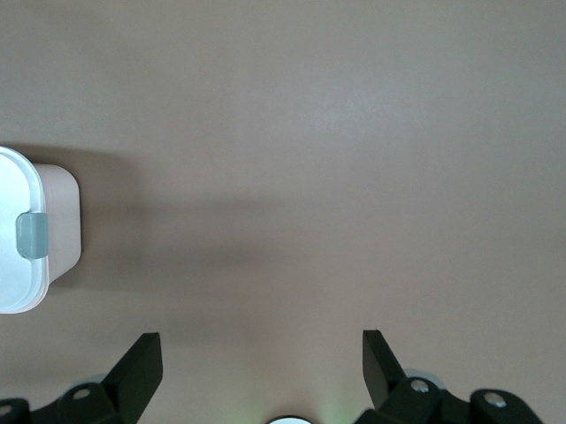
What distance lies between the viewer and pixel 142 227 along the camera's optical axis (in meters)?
0.632

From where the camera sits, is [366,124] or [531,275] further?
[531,275]

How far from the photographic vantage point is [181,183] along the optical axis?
0.616 metres

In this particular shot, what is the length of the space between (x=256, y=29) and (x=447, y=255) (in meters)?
0.524

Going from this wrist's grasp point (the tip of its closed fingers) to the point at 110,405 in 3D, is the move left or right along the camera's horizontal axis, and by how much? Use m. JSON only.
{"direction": "left", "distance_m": 0.041}

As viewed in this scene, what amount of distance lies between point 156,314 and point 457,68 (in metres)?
0.705

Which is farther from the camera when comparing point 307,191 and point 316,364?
point 316,364

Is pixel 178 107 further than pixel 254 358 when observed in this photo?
No

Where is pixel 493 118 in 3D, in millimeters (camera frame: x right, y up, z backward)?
(362, 164, -588)

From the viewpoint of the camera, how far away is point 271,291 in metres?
0.652

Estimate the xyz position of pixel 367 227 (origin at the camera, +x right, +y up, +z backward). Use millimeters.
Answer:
(151, -26, -627)

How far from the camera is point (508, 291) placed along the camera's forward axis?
2.120ft

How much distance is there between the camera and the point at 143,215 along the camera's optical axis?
2.059ft

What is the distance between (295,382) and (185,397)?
0.230 m

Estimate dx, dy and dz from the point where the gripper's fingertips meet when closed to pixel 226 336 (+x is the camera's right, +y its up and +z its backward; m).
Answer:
(-0.104, -0.184, -0.508)

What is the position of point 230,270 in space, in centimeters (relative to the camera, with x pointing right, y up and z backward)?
(-10.3, -10.8, -64.6)

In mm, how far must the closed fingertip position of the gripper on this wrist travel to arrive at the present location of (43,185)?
471

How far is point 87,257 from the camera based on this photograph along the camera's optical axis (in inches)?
25.36

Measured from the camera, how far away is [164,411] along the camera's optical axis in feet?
2.314

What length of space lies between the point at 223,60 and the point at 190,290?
1.380 feet

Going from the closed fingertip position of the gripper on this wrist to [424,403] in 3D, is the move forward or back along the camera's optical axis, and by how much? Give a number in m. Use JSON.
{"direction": "back", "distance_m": 0.067}

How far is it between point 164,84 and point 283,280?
1.340 ft

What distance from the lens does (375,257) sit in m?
0.638

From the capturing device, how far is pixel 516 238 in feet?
2.058

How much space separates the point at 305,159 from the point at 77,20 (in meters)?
0.447
